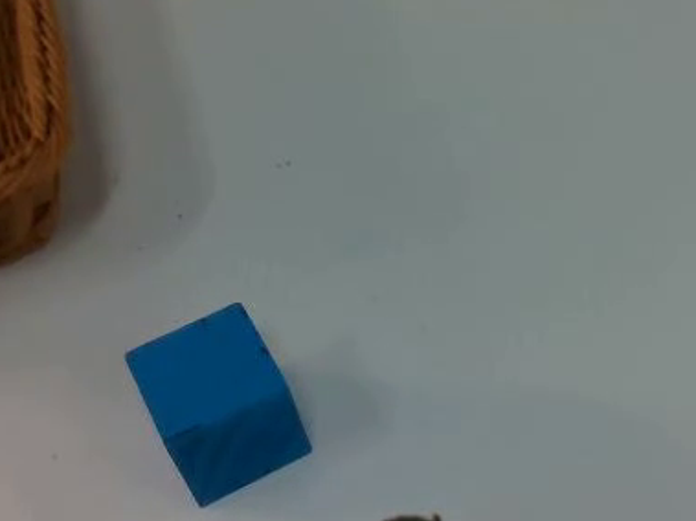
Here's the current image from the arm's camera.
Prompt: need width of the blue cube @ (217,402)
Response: Probably around 4.8cm.

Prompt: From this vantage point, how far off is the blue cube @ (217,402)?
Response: 41.6cm from the camera.

